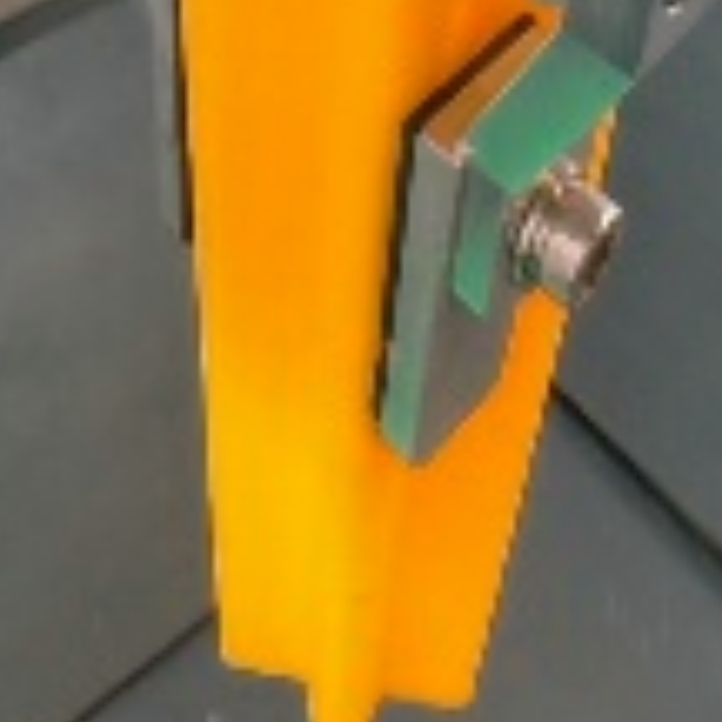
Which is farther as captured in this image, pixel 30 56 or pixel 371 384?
pixel 30 56

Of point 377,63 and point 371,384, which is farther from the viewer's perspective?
point 371,384

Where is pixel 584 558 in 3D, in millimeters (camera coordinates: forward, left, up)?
(515, -107, -72)

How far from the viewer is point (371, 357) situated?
140 millimetres

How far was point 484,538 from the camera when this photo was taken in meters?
0.174

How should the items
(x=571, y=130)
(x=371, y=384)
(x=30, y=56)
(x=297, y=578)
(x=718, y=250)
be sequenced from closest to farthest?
(x=571, y=130)
(x=371, y=384)
(x=297, y=578)
(x=30, y=56)
(x=718, y=250)

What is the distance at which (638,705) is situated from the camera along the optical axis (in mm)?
470

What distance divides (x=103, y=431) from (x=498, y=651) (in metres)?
0.195

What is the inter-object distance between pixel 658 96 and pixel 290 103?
45.7 centimetres

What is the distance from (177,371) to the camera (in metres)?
0.477

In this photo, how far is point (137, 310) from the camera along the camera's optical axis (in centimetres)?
46.9

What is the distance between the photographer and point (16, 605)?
1.425 feet

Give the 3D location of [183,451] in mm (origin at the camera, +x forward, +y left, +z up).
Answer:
(476, 82, -31)

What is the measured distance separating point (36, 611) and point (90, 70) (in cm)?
18.0

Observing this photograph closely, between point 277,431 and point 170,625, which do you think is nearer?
point 277,431

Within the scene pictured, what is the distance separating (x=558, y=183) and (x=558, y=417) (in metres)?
0.458

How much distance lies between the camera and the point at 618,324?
1.801 ft

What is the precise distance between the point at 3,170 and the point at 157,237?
71 mm

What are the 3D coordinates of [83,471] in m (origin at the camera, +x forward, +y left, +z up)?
(0.453, 0.123, -0.036)

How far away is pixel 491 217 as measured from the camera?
0.375 ft

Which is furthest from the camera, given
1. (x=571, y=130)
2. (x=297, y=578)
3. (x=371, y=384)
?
(x=297, y=578)

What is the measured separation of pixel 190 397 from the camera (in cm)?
48.0

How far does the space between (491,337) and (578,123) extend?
2.9cm
